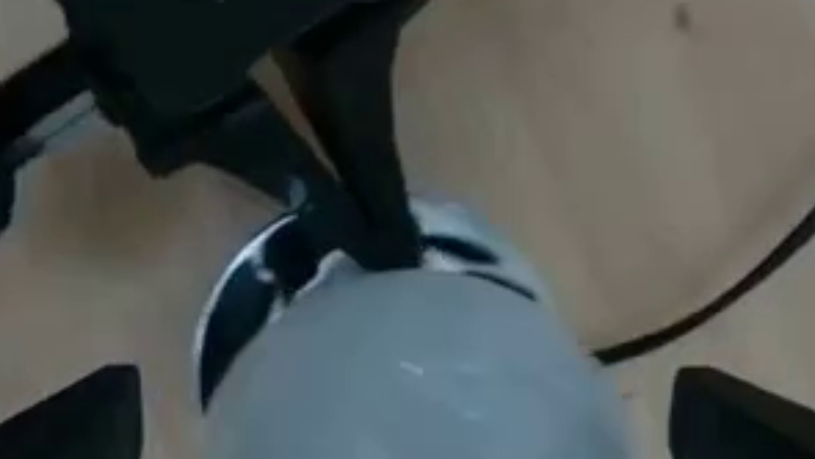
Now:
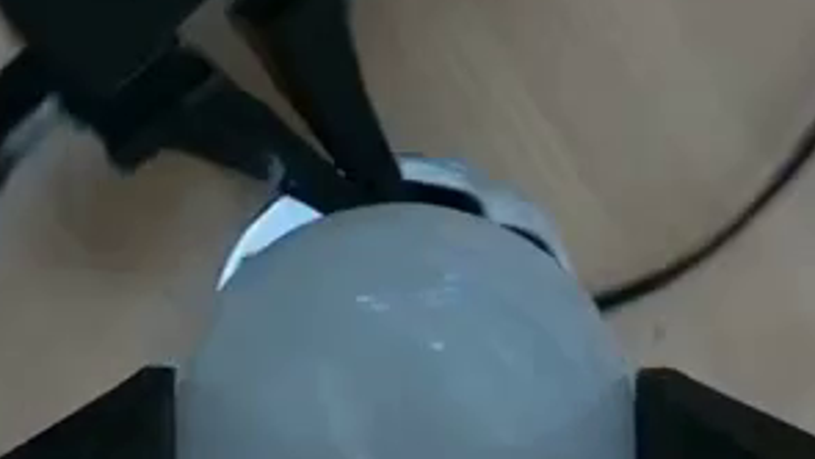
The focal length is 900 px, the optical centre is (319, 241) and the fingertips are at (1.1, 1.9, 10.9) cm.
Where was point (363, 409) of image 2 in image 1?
out of view
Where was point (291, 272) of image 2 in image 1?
[329, 331]
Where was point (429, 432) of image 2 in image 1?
out of view
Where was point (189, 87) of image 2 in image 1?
[232, 108]
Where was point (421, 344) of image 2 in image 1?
[454, 412]
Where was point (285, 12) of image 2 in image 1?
[331, 52]
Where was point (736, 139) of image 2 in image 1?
[723, 222]
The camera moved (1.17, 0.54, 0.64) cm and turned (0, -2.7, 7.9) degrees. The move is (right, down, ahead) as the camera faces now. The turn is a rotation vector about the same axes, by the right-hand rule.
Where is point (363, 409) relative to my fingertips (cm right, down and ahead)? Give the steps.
Match in image 1: out of view, so can't triangulate
Depth by eye ≈ 9.8 cm
Right of the camera = (x - centre x) · depth / focal length = (363 - 319) · 9.8 / 900 = 0.5 cm
Down from the camera = (y - centre y) · depth / focal length = (409 - 241) · 9.8 / 900 = 1.8 cm
Offset = (right, down, depth) - fingertips = (0.5, 1.8, 9.8) - (1.1, 1.9, 10.9) = (-0.6, -0.1, -1.1) cm
Between the fingers? yes
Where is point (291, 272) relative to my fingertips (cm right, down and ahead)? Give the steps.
Match in image 1: (329, 331)
Lens distortion: small
Corrected for the turn = (329, 331) rotated by (0, 2.7, -7.9) degrees = (384, 326)
Parallax in x = 384 - 291 = 93 px
Pixels from centre = 384 - 319 = 65 px
Depth = (focal length · move right - pixels from centre · move ahead) / parallax = (900 · 1.17 - 65 · 0.64) / 93 = (1053 - 41.6) / 93 = 1011.4 / 93 = 10.9 cm
Right of the camera = (x - centre x) · depth / focal length = (291 - 319) · 10.9 / 900 = -0.3 cm
Down from the camera = (y - centre y) · depth / focal length = (272 - 241) · 10.9 / 900 = 0.4 cm
Offset = (right, down, depth) - fingertips = (-0.3, 0.4, 10.9) - (1.1, 1.9, 10.9) = (-1.4, -1.5, 0.0) cm
Between the fingers? maybe
